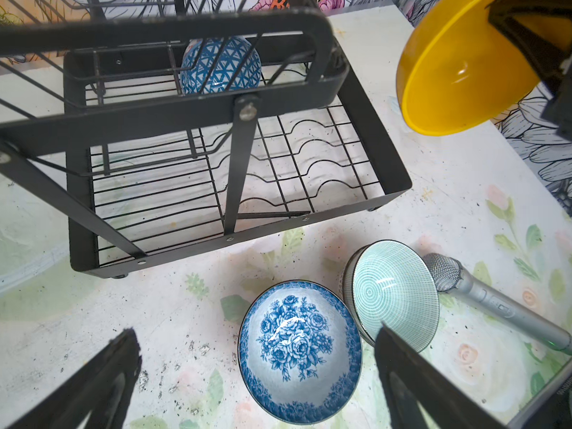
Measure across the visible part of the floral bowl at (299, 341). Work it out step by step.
True size ~ 11.8 cm
Opposite edges: (238, 352), (361, 352)
Size in pixels = 361 - 238 = 123 px
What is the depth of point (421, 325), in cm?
27.5
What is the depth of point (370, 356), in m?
0.309
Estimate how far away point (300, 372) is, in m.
0.261
